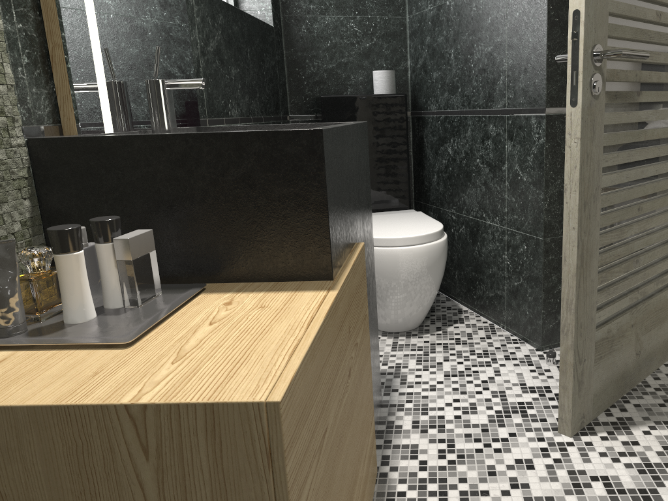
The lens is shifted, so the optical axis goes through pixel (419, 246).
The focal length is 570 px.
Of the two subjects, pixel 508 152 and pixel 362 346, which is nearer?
pixel 362 346

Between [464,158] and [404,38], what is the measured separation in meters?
0.95

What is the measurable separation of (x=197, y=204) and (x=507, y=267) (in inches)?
70.7

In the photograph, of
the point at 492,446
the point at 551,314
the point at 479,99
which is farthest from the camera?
the point at 479,99

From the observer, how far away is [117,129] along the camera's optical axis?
4.73 ft

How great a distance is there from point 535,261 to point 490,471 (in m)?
1.05

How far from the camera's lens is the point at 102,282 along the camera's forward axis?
1083 mm

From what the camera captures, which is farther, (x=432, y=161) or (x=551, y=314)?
(x=432, y=161)

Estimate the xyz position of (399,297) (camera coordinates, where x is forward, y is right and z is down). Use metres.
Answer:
(2.66, -0.09, 0.24)

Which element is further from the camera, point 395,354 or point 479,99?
point 479,99

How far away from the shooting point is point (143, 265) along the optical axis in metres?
11.2

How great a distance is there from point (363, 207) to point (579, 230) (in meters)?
0.67

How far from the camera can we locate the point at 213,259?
4.04ft

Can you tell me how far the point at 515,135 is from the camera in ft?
8.39

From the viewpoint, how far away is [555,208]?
246cm

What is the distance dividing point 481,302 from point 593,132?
1466mm

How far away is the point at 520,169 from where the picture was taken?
101 inches

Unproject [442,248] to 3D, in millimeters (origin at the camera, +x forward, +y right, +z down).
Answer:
(2666, 108, 12)

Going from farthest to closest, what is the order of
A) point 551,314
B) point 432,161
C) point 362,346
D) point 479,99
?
point 432,161 > point 479,99 > point 551,314 > point 362,346

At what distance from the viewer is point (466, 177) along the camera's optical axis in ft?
9.86

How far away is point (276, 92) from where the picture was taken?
3061 millimetres

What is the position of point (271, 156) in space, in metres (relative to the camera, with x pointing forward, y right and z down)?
(1.18, -0.31, -0.19)

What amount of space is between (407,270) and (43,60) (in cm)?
162
